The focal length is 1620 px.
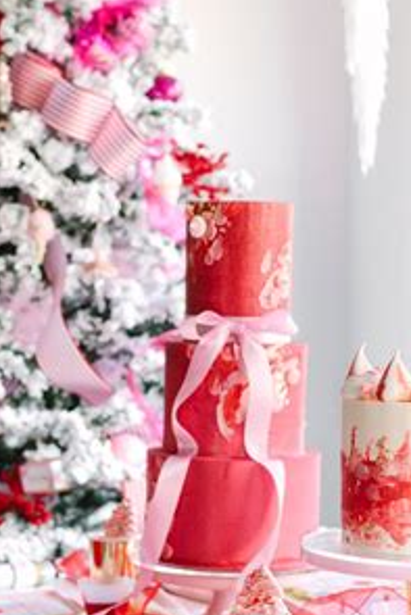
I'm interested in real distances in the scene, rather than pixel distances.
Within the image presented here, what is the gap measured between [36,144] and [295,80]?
123 centimetres

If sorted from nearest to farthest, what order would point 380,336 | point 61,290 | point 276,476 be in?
1. point 276,476
2. point 61,290
3. point 380,336

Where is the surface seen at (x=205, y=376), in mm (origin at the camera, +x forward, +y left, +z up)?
(2007, 0, -85)

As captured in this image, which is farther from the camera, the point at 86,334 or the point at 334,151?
the point at 334,151

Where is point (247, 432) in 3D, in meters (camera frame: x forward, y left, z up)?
(1.97, -0.05, -0.15)

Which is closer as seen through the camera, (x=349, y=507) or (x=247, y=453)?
(x=349, y=507)

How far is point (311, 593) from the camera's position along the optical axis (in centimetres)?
225

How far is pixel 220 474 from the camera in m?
1.98

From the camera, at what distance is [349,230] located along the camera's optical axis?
4.12m

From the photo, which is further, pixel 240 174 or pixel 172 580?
pixel 240 174

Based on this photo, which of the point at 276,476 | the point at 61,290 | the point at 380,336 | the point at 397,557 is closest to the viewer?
the point at 397,557

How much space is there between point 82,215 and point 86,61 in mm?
300

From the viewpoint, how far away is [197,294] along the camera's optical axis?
206 cm

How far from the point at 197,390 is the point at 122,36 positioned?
138 centimetres

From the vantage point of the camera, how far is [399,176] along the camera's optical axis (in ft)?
12.4

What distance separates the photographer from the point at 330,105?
13.7ft

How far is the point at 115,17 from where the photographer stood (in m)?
3.24

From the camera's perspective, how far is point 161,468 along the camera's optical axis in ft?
6.59

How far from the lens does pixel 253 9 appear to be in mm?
4191

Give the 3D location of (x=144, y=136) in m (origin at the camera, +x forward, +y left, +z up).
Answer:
(3.18, 0.12, 0.33)

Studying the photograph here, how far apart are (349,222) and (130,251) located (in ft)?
3.33

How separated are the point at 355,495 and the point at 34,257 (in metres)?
1.58

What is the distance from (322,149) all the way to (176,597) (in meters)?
2.12
